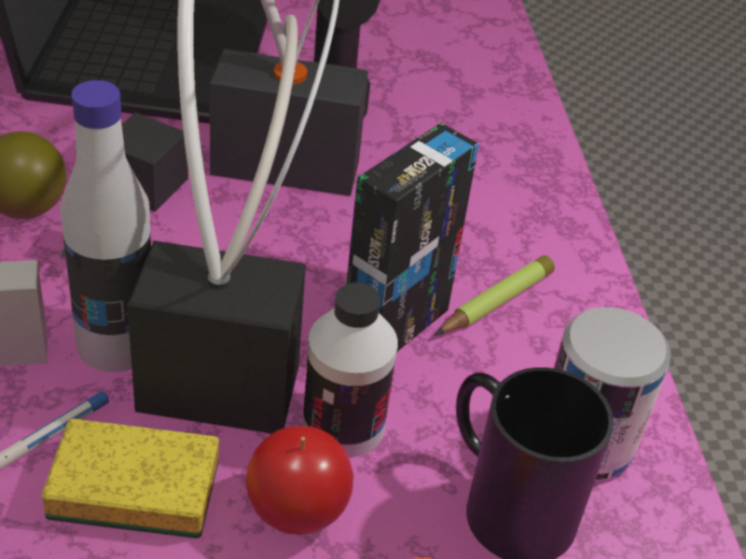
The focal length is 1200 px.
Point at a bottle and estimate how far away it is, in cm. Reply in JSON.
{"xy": [103, 229], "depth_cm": 81.0}
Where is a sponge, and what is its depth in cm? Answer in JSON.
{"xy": [131, 478], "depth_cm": 80.2}
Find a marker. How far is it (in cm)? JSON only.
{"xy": [499, 294], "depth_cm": 98.1}
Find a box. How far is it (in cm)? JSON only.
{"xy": [413, 227], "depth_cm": 85.4}
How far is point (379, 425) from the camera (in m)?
0.86
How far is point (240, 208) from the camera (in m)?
1.06
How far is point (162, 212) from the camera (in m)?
1.04
